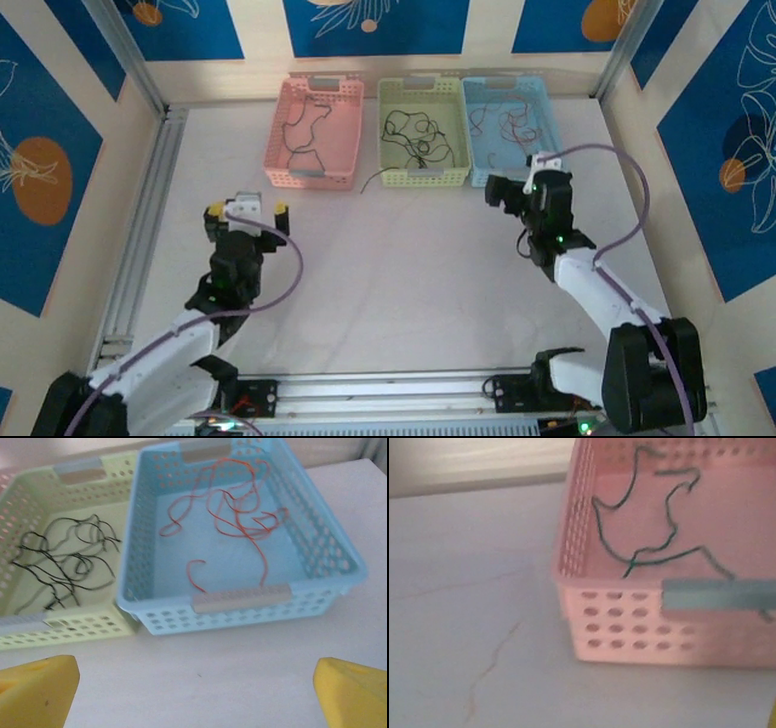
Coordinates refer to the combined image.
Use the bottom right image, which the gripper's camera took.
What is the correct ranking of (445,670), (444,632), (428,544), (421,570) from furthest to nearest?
(428,544), (421,570), (444,632), (445,670)

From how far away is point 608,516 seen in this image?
1.506ft

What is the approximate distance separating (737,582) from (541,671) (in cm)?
14.5

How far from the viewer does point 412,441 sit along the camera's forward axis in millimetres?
529

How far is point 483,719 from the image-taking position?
30.3 cm

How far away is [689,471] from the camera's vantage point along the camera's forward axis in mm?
508

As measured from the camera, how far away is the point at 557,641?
0.349 metres

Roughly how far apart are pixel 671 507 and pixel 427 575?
0.243 meters

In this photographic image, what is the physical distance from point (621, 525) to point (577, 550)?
10.2 cm

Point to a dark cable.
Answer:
(672,531)

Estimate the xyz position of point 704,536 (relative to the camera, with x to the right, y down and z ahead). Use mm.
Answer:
(107, -42, 425)

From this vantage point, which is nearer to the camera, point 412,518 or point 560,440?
point 412,518

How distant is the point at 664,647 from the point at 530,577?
145 mm

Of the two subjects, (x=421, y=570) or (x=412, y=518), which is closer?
(x=421, y=570)

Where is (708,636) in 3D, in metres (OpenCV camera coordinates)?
(0.075, 0.032, 0.296)

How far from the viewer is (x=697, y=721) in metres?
0.294

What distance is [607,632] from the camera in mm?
303

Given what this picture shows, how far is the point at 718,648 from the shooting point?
0.304m
